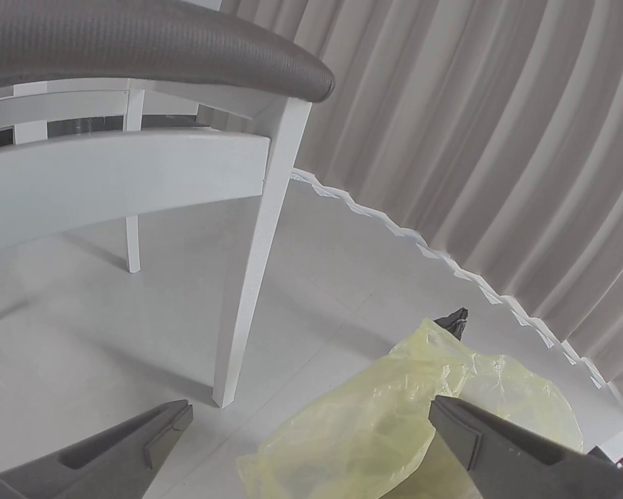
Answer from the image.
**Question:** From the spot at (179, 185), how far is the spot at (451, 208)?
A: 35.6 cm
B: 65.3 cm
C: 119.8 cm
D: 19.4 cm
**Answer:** C

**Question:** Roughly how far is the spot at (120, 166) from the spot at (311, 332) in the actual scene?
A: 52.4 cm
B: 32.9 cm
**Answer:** A

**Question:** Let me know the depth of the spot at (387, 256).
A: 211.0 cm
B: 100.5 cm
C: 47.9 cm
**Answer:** B

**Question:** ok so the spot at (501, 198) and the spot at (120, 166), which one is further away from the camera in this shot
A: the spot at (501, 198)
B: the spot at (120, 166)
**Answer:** A

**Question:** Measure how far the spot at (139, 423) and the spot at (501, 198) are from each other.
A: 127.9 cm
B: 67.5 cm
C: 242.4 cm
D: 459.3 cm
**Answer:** A

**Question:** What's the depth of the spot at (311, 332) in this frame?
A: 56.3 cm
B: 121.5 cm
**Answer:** A

